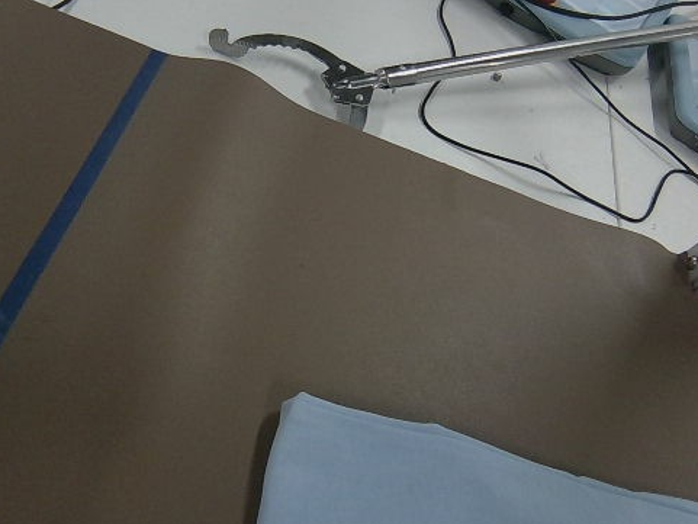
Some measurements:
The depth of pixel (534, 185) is 63 cm.
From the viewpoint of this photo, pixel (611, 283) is 43 cm away.
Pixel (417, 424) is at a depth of 33 cm.
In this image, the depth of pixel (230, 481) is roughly 28 cm.
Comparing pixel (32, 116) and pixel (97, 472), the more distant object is pixel (32, 116).
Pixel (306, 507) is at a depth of 29 cm.
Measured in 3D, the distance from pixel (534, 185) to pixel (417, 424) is 36 cm.
